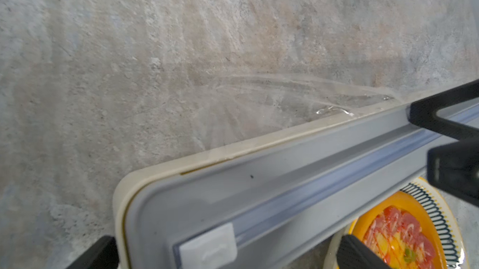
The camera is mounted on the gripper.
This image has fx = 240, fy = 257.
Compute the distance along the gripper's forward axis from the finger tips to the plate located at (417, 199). ~9.8 cm
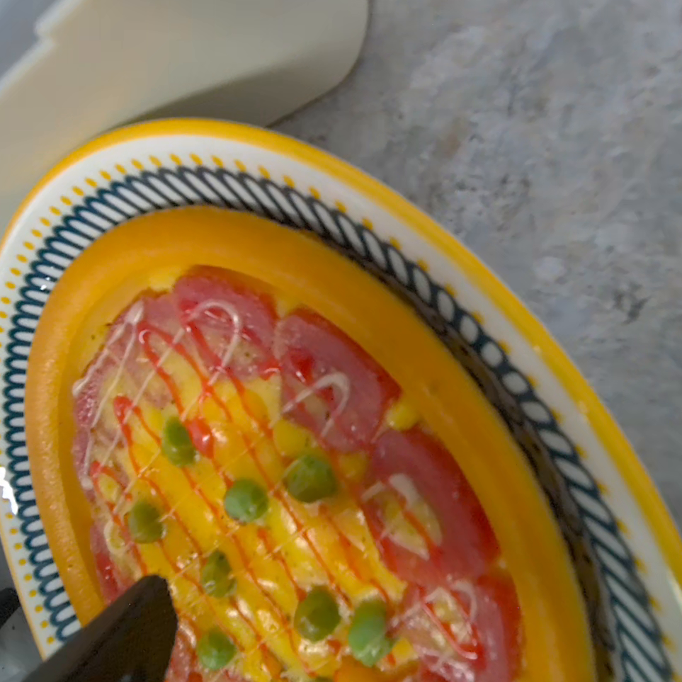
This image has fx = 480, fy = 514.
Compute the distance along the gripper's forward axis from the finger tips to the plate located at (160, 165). ~2.5 cm
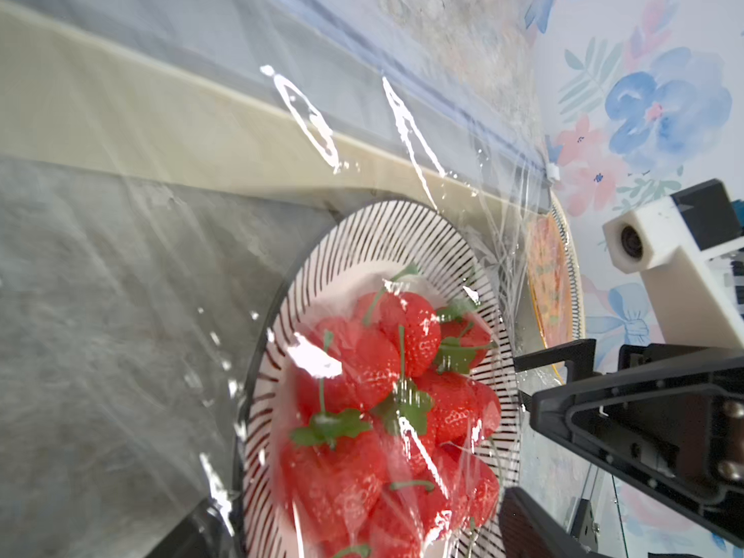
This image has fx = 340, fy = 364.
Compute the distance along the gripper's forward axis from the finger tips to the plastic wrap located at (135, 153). ~6.1 cm
